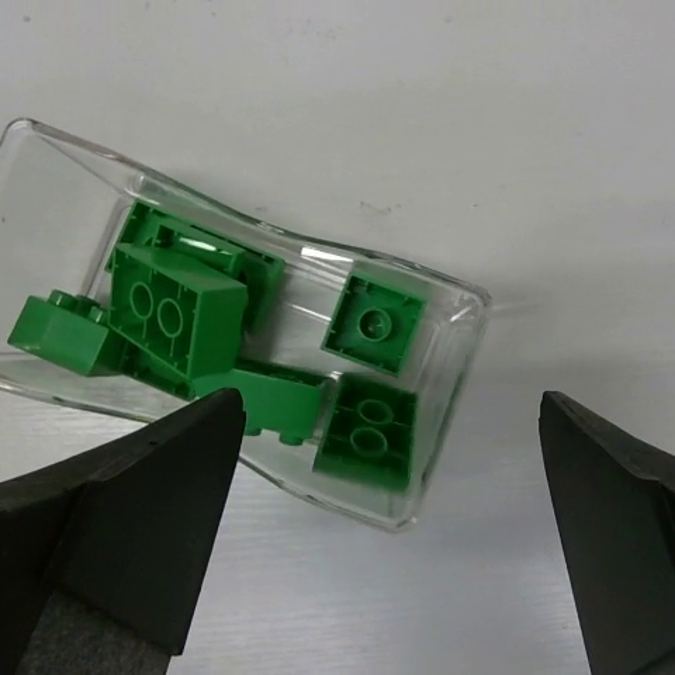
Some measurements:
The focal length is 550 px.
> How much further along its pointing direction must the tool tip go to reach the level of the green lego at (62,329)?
4.3 centimeters
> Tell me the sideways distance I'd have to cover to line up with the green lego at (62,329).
11.7 centimeters left
